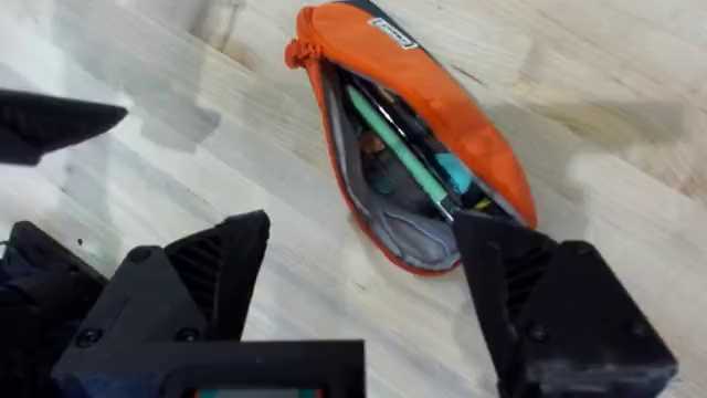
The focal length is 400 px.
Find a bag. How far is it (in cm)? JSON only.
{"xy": [425, 167], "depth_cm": 31.3}
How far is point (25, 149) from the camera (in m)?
0.260
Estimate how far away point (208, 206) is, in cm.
41.2
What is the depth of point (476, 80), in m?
0.330
